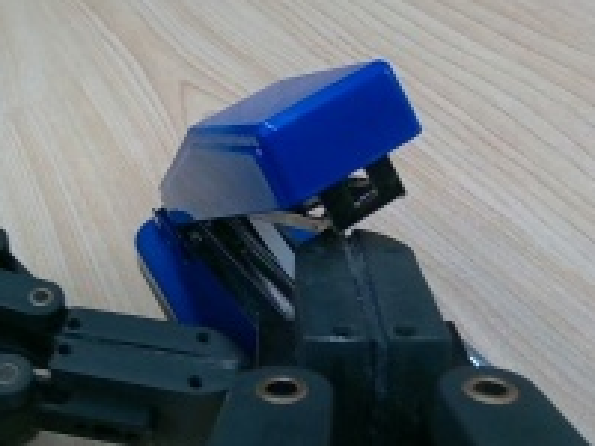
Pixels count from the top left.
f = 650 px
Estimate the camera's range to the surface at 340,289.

~9.1 centimetres.

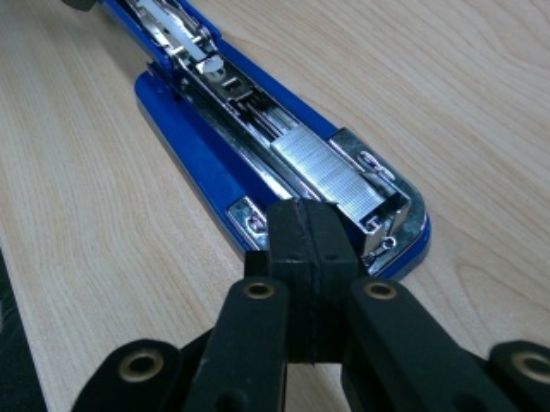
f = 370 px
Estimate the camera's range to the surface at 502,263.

~12.4 centimetres.

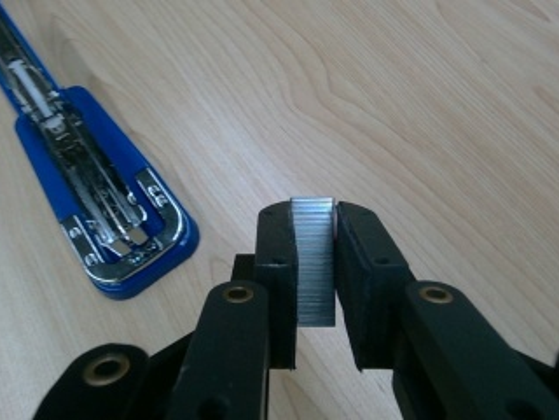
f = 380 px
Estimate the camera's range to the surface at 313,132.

~22.7 centimetres.

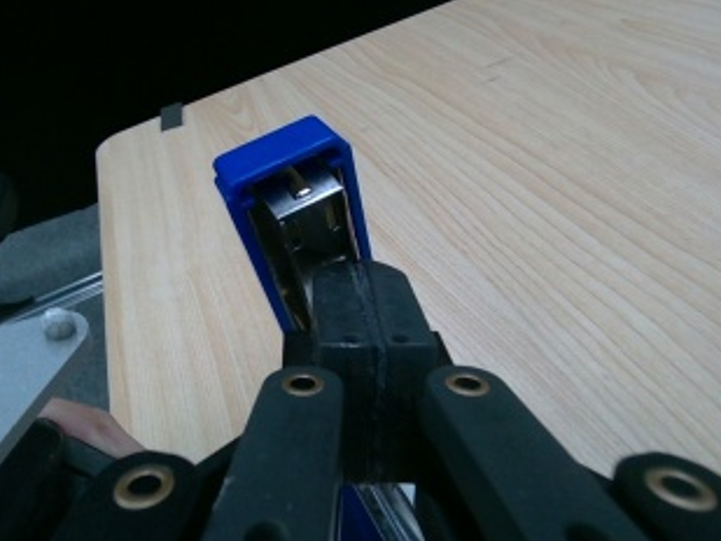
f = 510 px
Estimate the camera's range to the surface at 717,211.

~24.6 centimetres.

